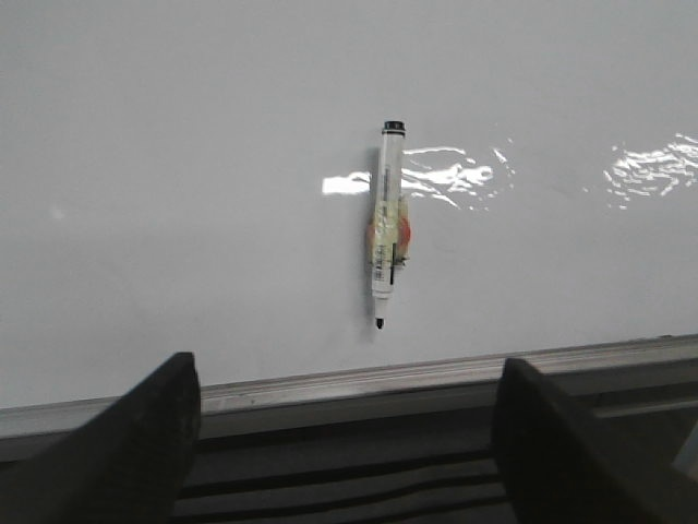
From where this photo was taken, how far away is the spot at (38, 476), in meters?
0.069 m
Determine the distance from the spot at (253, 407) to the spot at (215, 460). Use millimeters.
115 mm
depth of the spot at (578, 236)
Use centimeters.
38.4 cm
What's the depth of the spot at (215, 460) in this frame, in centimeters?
44.7 cm
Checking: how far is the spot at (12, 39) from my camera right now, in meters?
0.341 m
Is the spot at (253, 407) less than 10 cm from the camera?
no
